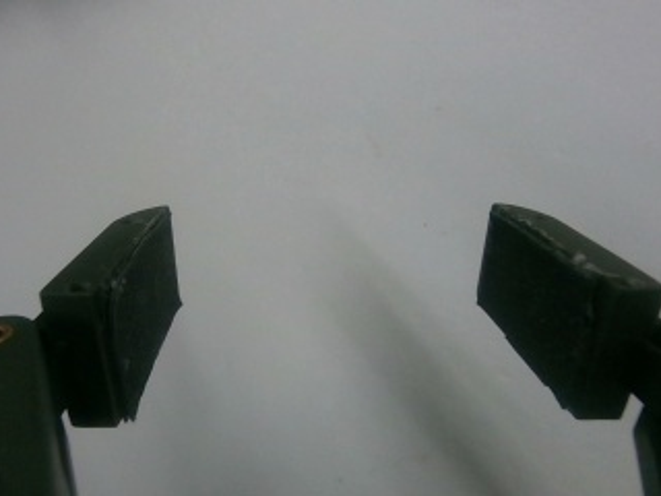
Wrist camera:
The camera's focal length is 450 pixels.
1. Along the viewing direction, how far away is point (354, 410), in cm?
roughly 14.1 cm
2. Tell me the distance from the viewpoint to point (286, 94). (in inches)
roughly 8.7 in
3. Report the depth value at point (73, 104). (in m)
roughly 0.249 m
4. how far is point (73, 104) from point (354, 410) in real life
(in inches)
roughly 9.2 in
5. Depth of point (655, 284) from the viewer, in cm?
roughly 7.0 cm
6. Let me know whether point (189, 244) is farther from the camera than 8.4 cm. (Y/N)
Y
